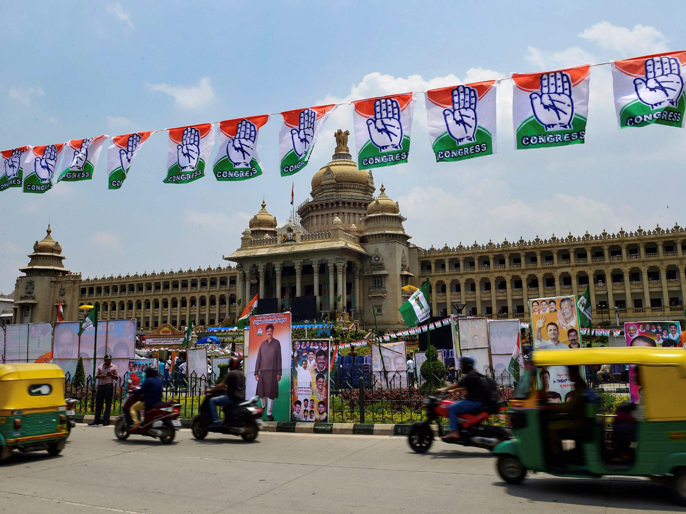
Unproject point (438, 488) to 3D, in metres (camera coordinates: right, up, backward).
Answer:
(1.18, -2.86, -6.88)

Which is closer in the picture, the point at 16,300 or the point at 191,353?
the point at 191,353

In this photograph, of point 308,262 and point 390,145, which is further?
point 308,262

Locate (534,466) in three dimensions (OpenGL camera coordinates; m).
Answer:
(2.31, -2.53, -6.72)

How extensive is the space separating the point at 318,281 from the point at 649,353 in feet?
145

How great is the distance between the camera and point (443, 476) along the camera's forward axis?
759cm

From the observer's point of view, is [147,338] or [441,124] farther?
[147,338]

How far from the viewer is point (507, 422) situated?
36.4 ft

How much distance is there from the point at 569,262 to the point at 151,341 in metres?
38.0

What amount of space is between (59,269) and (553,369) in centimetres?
7120

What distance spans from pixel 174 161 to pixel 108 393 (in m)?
6.46

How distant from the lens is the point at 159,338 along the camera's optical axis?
118ft

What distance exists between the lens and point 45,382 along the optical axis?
948cm

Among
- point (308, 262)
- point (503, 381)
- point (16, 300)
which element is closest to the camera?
point (503, 381)

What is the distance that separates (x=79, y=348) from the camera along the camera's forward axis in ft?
57.4

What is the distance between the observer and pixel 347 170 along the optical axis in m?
62.2

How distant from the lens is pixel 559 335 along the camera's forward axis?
47.1 feet

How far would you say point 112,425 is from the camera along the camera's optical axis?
14.2 meters

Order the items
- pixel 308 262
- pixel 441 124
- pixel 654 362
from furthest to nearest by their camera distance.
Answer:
pixel 308 262 > pixel 441 124 > pixel 654 362

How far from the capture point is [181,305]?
232 ft

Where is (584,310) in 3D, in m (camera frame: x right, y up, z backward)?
(6.90, -1.53, -15.92)

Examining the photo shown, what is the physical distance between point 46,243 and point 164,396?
5845cm

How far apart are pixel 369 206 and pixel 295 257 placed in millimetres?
9473
